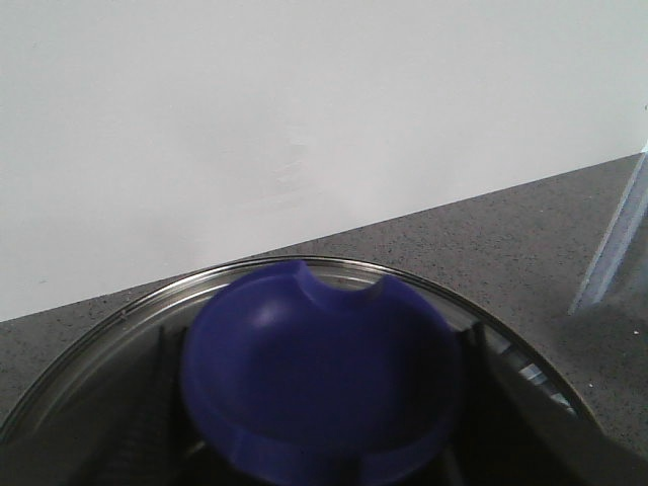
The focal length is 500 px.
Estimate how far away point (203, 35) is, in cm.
31.6
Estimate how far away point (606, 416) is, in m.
0.328
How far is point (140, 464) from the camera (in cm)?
9.2
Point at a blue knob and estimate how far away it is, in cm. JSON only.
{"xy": [316, 384], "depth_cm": 10.9}
